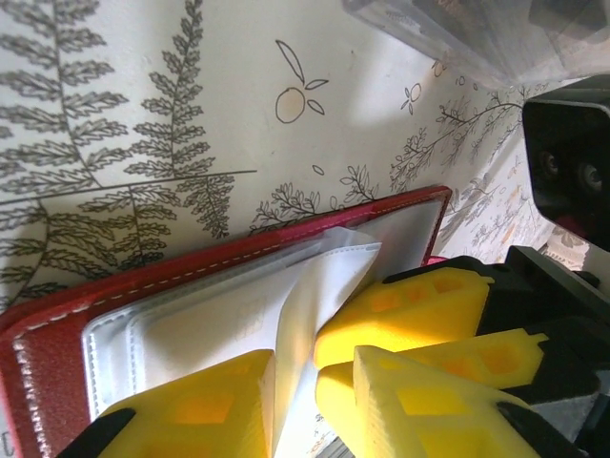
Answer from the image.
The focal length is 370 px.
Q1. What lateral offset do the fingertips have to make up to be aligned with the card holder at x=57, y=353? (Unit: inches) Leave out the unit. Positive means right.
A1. -1.8

